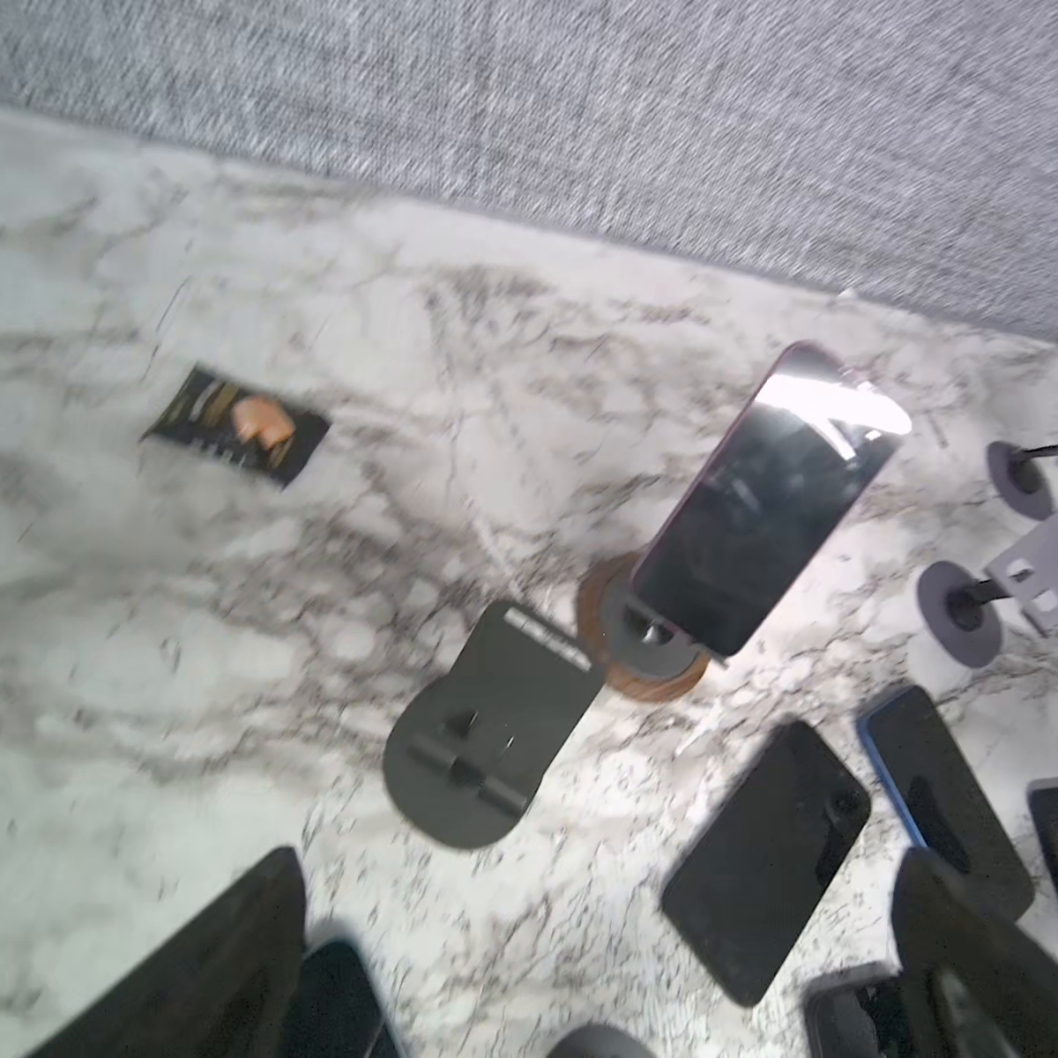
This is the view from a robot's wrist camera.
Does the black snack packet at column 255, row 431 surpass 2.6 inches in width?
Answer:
No
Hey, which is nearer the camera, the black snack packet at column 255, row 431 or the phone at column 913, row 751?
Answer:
The black snack packet
